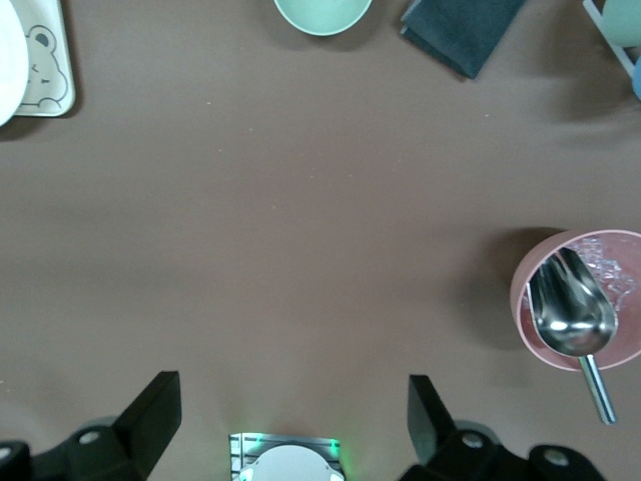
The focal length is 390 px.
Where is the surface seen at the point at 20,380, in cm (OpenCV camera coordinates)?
(-52.5, 24.0, 66.7)

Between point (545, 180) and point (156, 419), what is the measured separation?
56.4 cm

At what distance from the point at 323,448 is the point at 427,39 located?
66.6 cm

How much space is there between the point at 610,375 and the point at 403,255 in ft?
1.314

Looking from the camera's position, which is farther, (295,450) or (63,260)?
(295,450)

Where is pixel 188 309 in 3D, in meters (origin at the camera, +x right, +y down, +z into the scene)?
(-0.213, 0.106, 0.614)

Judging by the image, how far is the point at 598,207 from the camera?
542 millimetres

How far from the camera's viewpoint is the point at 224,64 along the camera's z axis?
0.506 meters

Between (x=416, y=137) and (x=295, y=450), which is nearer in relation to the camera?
(x=416, y=137)

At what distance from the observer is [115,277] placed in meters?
0.601

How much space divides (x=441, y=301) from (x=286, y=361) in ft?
0.873

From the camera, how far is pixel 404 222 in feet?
1.838

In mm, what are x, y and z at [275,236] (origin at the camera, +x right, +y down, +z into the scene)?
(-70, -8, 574)

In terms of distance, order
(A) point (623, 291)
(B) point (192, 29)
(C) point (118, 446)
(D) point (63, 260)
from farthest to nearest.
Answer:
(D) point (63, 260)
(A) point (623, 291)
(B) point (192, 29)
(C) point (118, 446)

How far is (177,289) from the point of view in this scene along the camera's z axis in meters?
0.605

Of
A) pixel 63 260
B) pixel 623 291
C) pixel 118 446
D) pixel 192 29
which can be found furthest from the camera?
pixel 63 260

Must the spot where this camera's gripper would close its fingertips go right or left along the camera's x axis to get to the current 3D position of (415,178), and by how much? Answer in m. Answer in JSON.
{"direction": "right", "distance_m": 0.139}

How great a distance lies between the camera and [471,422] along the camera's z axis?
647 millimetres

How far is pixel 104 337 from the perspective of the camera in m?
0.635

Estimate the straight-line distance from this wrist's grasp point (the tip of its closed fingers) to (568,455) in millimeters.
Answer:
100

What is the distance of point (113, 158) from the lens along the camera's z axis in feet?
1.794

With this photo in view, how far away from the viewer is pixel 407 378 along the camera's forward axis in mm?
638

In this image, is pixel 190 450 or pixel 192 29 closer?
pixel 192 29

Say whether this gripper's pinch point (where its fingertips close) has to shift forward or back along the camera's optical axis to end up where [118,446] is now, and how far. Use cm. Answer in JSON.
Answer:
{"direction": "back", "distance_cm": 5.7}

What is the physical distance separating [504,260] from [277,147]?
36.7cm

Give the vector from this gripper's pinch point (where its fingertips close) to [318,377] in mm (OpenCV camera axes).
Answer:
(4, 165, 480)

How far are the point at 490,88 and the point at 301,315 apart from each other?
1.369 feet
